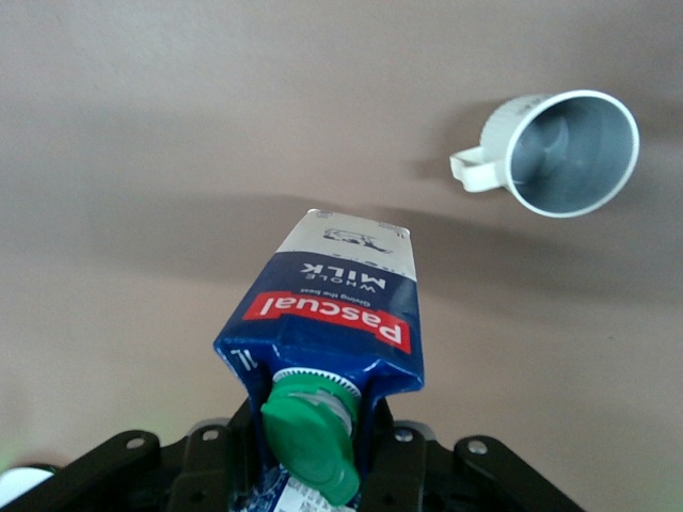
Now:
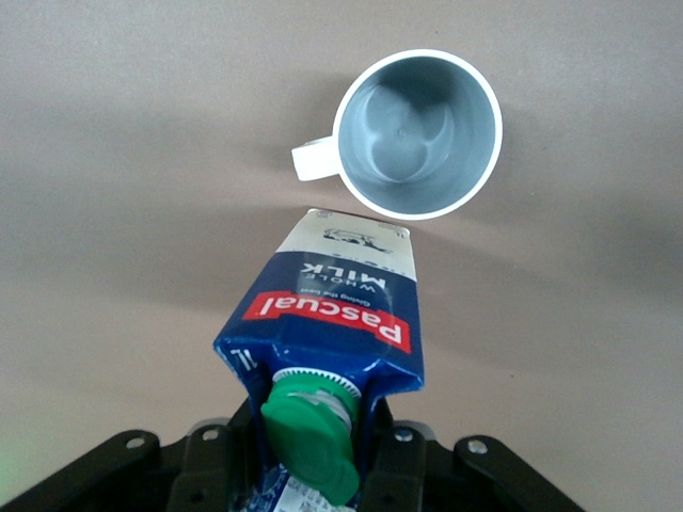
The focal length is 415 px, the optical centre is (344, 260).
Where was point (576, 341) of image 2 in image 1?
[668, 304]
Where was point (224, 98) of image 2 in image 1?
[376, 124]
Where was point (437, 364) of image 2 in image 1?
[546, 330]
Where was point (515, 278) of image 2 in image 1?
[616, 255]
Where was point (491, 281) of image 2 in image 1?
[595, 258]
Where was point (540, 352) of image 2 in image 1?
[636, 315]
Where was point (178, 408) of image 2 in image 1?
hidden
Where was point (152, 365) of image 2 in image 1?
hidden
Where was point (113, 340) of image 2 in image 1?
hidden
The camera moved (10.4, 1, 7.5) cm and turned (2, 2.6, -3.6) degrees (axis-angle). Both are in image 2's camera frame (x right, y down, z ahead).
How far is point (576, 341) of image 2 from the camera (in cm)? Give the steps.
Match in image 1: (668, 304)
Lens distortion: small
Without the rotation = (668, 304) rotated by (-2, -2.6, 3.6) degrees = (637, 336)
Parallax in x = 637 − 576 = 61 px
Pixels from centre = 637 − 344 = 293 px
Depth = (focal length × move right − pixels from centre × move ahead) ÷ parallax = (415 × 10.4 − 293 × 7.5) ÷ 61 = (4316 − 2197.5) ÷ 61 = 2118.5 ÷ 61 = 34.7 cm
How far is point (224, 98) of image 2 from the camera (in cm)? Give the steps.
Match in image 1: (376, 124)
Lens distortion: small
Without the rotation = (376, 124) rotated by (-2, -2.6, 3.6) degrees = (365, 142)
Parallax in x = 365 − 224 = 141 px
Pixels from centre = 365 − 344 = 21 px
Depth = (focal length × move right − pixels from centre × move ahead) ÷ parallax = (415 × 10.4 − 21 × 7.5) ÷ 141 = (4316 − 157.5) ÷ 141 = 4158.5 ÷ 141 = 29.5 cm
